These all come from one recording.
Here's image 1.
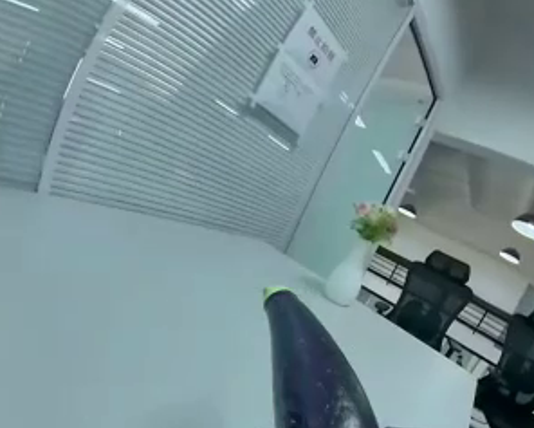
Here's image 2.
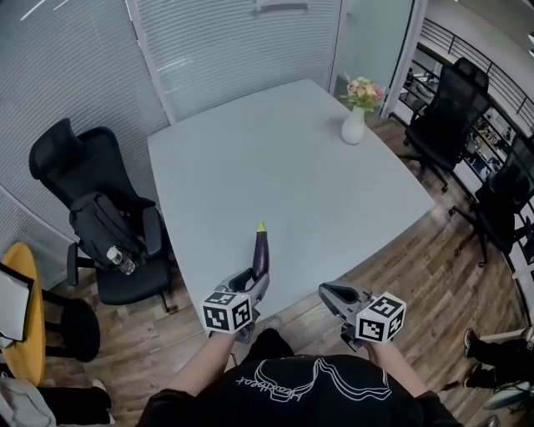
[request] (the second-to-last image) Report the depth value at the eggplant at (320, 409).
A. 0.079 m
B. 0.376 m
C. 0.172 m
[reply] A. 0.079 m
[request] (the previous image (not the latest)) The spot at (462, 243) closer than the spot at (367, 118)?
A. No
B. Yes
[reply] A. No
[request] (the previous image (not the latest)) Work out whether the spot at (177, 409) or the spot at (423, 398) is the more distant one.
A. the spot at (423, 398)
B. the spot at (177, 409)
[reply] A. the spot at (423, 398)
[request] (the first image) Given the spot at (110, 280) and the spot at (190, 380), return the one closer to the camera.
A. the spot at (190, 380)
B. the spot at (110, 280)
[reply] A. the spot at (190, 380)
